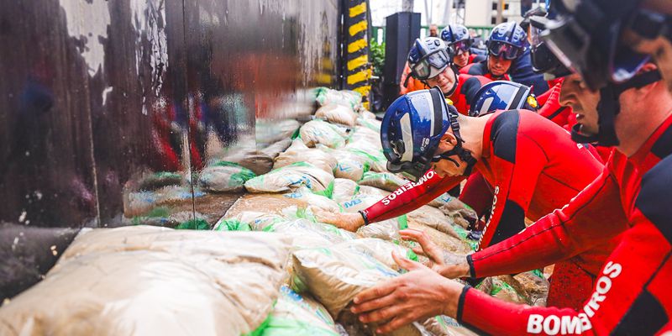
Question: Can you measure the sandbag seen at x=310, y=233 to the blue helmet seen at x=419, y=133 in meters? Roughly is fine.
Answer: 0.5 meters.

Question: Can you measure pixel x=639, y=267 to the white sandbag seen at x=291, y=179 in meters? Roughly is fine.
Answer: 1.5 meters.

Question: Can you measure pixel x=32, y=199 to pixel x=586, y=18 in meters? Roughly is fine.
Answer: 1.2 meters.

